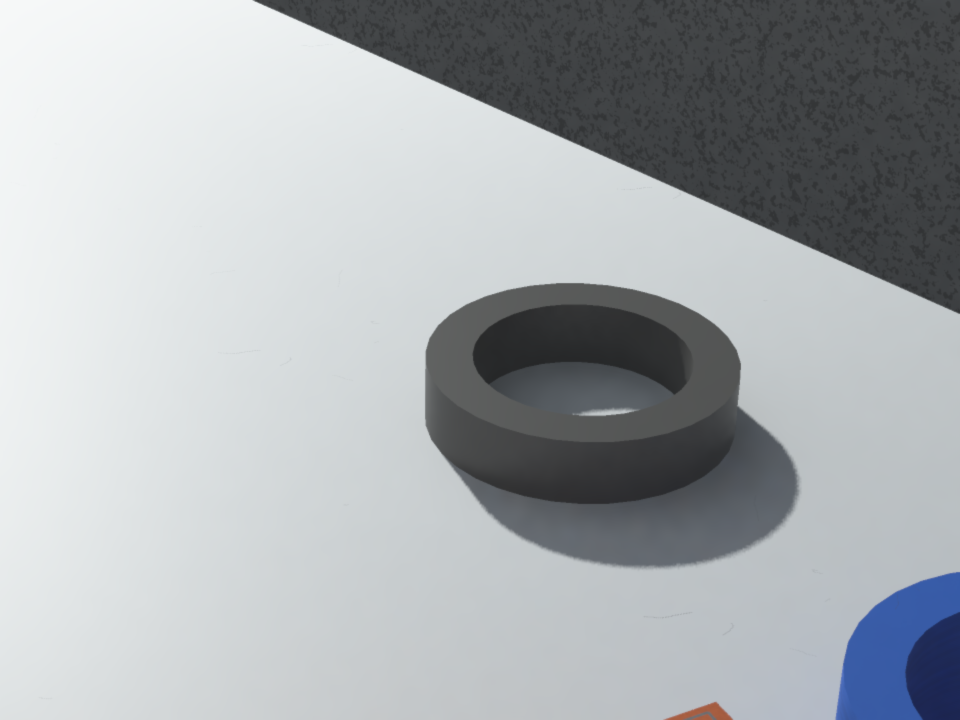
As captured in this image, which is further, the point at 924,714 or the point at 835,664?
the point at 835,664

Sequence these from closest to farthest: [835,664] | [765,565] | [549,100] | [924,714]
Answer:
[924,714] < [835,664] < [765,565] < [549,100]

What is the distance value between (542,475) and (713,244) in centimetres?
20.1

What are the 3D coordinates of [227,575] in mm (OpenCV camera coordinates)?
(-78, 67, 654)

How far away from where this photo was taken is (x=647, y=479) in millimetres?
692

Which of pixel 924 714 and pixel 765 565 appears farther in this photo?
pixel 765 565

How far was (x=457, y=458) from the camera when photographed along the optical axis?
0.708m

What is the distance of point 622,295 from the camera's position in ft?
2.514

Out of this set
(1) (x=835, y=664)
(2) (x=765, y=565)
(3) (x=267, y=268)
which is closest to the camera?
(1) (x=835, y=664)

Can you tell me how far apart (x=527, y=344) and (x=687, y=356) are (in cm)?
6.1

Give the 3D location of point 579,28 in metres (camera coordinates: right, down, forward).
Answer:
(0.060, -0.200, 1.277)

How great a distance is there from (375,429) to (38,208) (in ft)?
0.723

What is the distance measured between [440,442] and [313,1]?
80.3 cm

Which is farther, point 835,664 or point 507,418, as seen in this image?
point 507,418

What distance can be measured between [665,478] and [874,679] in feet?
0.548

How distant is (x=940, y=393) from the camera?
0.759 m

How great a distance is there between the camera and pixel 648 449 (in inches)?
27.01

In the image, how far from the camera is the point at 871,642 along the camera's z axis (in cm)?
55.2

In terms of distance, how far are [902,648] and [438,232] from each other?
358 mm

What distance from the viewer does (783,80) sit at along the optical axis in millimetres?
1172

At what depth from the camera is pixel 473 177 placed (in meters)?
0.905

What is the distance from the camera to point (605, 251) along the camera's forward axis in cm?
84.9

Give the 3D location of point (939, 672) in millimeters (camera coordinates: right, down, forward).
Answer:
(124, 84, 572)
